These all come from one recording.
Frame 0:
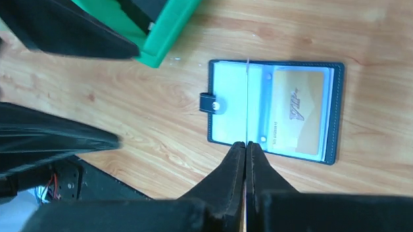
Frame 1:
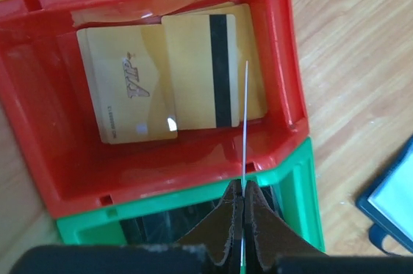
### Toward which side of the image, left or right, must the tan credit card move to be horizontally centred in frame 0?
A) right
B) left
B) left

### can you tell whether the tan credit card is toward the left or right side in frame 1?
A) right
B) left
B) left

